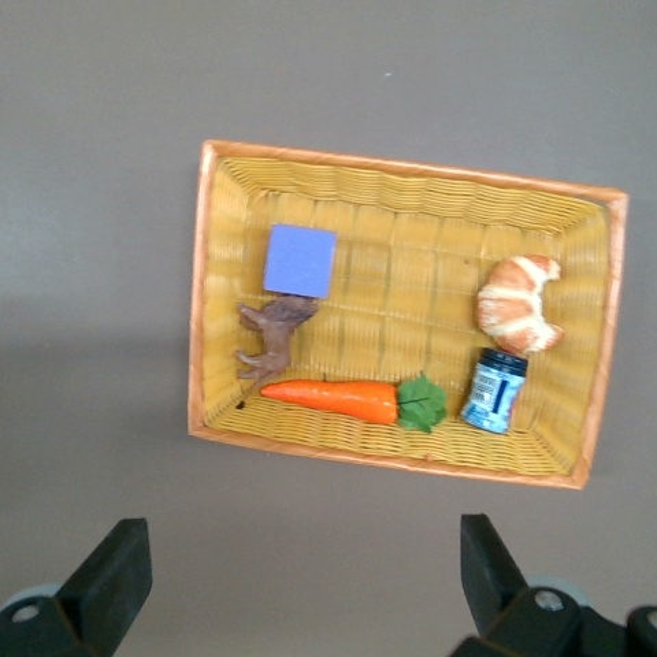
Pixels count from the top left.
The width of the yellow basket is 0.284 meters.
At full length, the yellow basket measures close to 0.399 meters.
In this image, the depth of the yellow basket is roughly 0.545 meters.
